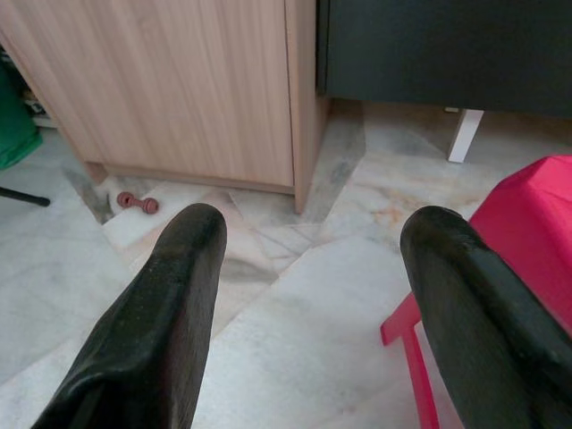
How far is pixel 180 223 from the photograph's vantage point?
0.092 metres

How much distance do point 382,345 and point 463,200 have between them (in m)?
0.428

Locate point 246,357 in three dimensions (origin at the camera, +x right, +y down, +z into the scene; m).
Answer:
(-0.079, 0.260, 0.659)

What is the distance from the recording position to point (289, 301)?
72.7 cm

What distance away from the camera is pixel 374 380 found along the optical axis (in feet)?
2.048

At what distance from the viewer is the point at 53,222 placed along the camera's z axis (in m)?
0.882

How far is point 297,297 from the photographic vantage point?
73.2 centimetres

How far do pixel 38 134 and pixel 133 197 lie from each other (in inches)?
19.00

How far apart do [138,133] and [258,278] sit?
410 mm

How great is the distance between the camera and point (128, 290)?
0.216ft

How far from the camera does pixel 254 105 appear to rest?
66.2 centimetres

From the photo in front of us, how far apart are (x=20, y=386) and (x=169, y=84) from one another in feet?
1.990

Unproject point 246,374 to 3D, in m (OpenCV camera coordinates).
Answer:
(-0.077, 0.284, 0.639)

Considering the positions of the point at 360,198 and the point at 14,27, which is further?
the point at 360,198

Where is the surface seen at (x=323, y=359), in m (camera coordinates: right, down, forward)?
(0.060, 0.261, 0.650)

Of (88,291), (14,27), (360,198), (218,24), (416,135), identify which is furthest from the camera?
(416,135)

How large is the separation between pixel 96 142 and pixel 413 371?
2.649 ft

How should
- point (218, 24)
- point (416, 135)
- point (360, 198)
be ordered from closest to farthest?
1. point (218, 24)
2. point (360, 198)
3. point (416, 135)

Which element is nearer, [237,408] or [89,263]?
[237,408]

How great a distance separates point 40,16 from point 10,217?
526 millimetres

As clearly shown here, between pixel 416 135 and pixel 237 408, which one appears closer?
pixel 237 408

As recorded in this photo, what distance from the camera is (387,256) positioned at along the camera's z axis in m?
0.784

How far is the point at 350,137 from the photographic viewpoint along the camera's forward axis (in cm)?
104.5
